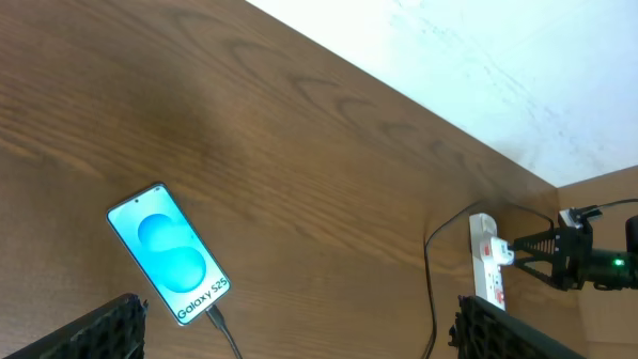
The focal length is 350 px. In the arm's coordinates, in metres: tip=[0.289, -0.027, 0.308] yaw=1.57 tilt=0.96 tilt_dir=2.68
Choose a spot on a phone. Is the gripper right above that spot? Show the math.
Phone: pixel (171, 254)
Spot straight below the gripper: (125, 321)
Offset right in the image ~ 0.032 m
Offset up in the image ~ 0.068 m
Image right, in the arm's axes = (cos(yaw), sin(yaw)) = (cos(1.57), sin(1.57)) = (0.001, 1.000)
Image up, in the arm's axes = (-sin(yaw), cos(yaw)) = (-1.000, 0.001)
Move = offset right * image right + offset up * image up = 0.032 * (0.001, 1.000) + 0.068 * (-1.000, 0.001) = (-0.068, 0.032) m
Goal = tip + move = (0.289, -0.027) + (-0.068, 0.032) = (0.221, 0.005) m
Distance to move = sqrt((-0.068)**2 + 0.032**2) = 0.075 m
Lined up (within 0.02 m)? 0.075 >= 0.02, so no
